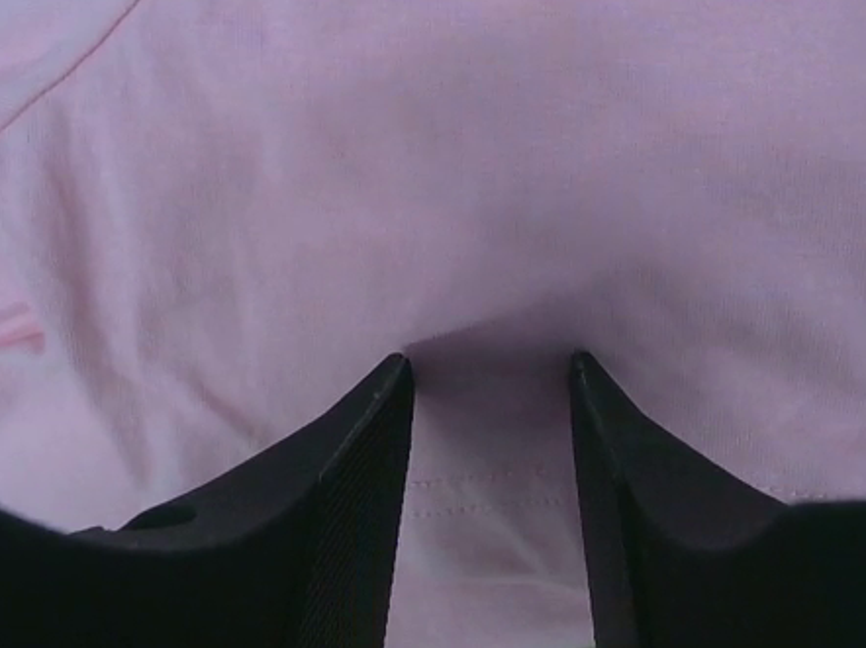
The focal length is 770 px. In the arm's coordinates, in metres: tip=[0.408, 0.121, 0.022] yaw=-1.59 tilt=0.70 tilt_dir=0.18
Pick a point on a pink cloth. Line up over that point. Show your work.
Pink cloth: pixel (723, 96)
Spot straight below the gripper: (494, 362)
Error right in the picture: about 0.043 m
Error up in the picture: about 0.052 m
Picture right, in the arm's axes = (cos(yaw), sin(yaw)) = (cos(-1.59), sin(-1.59)) = (-0.019, -1.000)
Picture up, in the arm's axes = (-sin(yaw), cos(yaw)) = (1.000, -0.019)
Move = error right * picture right + error up * picture up = 0.043 * (-0.019, -1.000) + 0.052 * (1.000, -0.019) = (0.051, -0.044) m
New position = tip + move = (0.408, 0.121) + (0.051, -0.044) = (0.459, 0.077) m
Distance to move = sqrt(0.051^2 + (-0.044)^2) = 0.067 m
Lined up to begin with (within 0.02 m)? 0.067 >= 0.02, so no
